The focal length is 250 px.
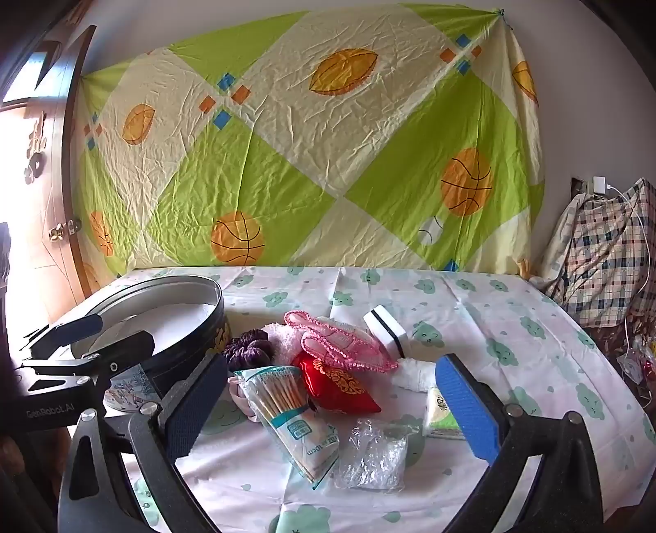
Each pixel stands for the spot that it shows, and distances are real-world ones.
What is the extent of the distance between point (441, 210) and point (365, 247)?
201 mm

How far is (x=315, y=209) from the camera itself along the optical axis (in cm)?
53.4

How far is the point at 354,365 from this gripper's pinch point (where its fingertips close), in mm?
118

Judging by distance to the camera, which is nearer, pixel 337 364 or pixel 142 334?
pixel 142 334

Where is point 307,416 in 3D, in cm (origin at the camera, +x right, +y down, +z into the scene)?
(-1.9, 11.0, 18.5)

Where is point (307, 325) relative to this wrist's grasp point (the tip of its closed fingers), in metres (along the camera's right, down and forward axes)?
(-0.026, 0.009, 0.137)

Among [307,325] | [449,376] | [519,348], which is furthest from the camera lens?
[519,348]

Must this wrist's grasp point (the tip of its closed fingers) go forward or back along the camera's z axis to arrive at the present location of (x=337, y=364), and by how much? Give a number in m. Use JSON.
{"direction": "forward", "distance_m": 0.108}

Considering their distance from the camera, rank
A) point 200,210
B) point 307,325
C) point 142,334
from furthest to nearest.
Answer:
point 200,210 > point 307,325 > point 142,334

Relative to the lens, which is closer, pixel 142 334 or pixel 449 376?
pixel 449 376

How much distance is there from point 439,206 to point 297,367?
0.470m

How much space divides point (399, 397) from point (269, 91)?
599mm

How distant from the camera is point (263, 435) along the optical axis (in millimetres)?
201

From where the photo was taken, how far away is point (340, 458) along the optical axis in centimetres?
16.9

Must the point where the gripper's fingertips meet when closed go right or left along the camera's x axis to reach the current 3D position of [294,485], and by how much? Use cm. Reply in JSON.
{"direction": "left", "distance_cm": 3.1}

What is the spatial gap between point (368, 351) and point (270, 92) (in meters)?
0.535

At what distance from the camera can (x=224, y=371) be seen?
10.5 centimetres

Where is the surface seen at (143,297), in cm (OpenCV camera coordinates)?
(-35.8, 2.8, 38.4)

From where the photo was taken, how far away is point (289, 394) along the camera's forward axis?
19.9 cm

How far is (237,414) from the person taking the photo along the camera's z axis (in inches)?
8.76

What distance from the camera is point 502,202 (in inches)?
18.69

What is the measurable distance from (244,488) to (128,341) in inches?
5.81

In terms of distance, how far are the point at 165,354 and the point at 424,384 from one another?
27.3 centimetres

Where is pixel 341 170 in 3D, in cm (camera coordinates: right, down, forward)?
(2.2, -23.3, 48.8)

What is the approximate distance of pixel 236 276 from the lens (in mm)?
575

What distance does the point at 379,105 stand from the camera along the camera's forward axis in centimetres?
42.3

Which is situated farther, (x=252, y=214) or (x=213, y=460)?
(x=252, y=214)
